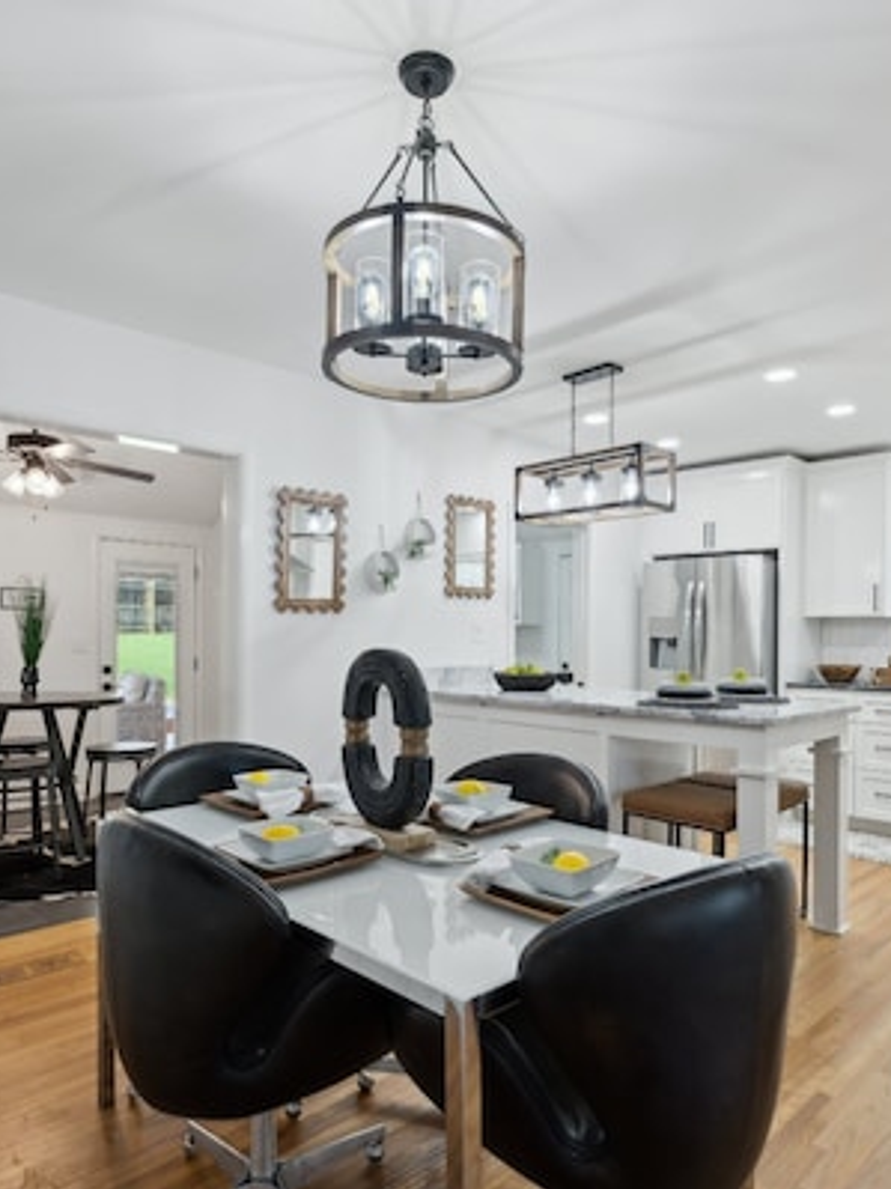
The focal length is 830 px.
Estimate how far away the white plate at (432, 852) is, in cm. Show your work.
Endpoints: (385, 852), (480, 853)
Physical span ~ 20.1 cm
Span in the image = sqrt((480 - 385)**2 + (853 - 852)**2) = 95 px
Depth = focal length * physical span / span in the image = 830 * 20.1 / 95 = 175.6 cm
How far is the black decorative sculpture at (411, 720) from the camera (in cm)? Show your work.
Endpoints: (387, 648), (387, 831)
Physical span ~ 39.9 cm
Span in the image = 831 - 648 = 183 px
Depth = focal length * physical span / span in the image = 830 * 39.9 / 183 = 181.0 cm
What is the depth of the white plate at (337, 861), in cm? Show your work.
Endpoints: (220, 852), (380, 843)
Physical span ~ 32.7 cm
Span in the image = sqrt((380 - 220)**2 + (852 - 843)**2) = 160 px
Depth = focal length * physical span / span in the image = 830 * 32.7 / 160 = 169.6 cm
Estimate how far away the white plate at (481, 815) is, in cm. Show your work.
Endpoints: (432, 817), (545, 815)
Physical span ~ 26.8 cm
Span in the image = sqrt((545 - 432)**2 + (817 - 815)**2) = 113 px
Depth = focal length * physical span / span in the image = 830 * 26.8 / 113 = 196.8 cm
